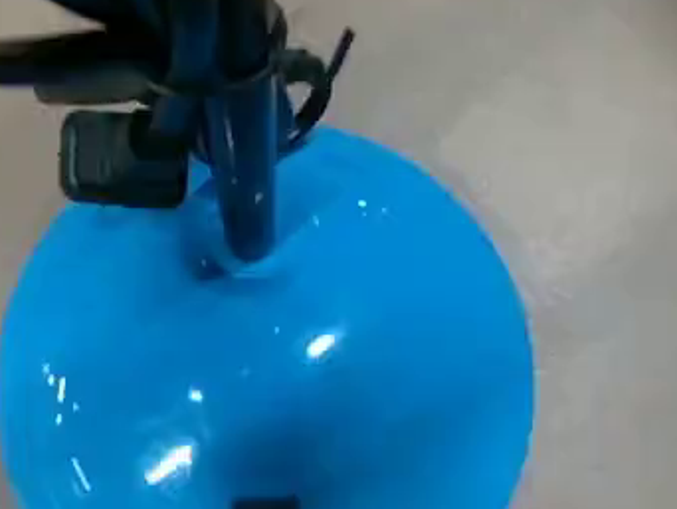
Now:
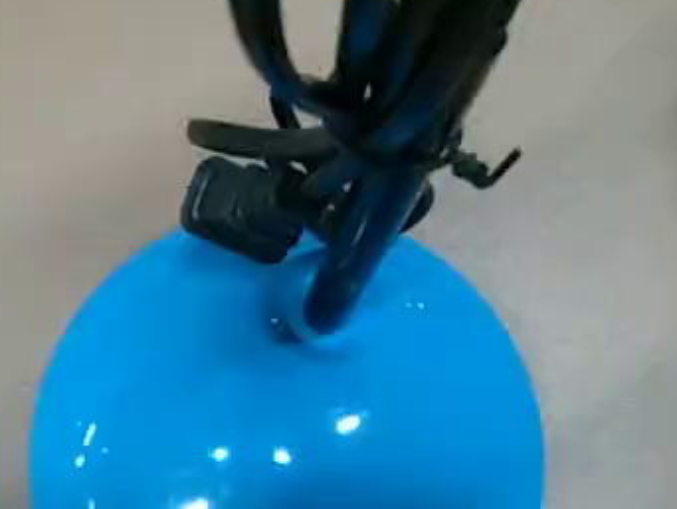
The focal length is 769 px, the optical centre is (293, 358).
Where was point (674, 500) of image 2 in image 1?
[651, 356]
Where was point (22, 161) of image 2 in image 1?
out of view
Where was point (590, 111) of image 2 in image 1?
out of view
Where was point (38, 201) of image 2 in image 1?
out of view
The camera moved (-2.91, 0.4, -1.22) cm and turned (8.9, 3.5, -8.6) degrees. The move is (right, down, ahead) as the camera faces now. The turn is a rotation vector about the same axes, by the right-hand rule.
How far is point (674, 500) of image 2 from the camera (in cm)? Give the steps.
In image 1: (651, 356)
Lens distortion: small
With the camera's turn undone = (651, 356) rotated by (-8.9, -3.5, 8.6) degrees = (588, 524)
Parallax in x = 588 - 674 = -86 px
Pixels from centre = 588 - 293 = 295 px
Depth = (focal length * move right - pixels from centre * move ahead) / parallax = (769 * (-2.91) - 295 * (-1.22)) / (-86) = (-2237.79 - (-359.9)) / (-86) = -1877.89 / (-86) = 21.8 cm
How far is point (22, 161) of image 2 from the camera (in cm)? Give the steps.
In image 1: out of view, so can't triangulate
Estimated depth ~ 22.9 cm
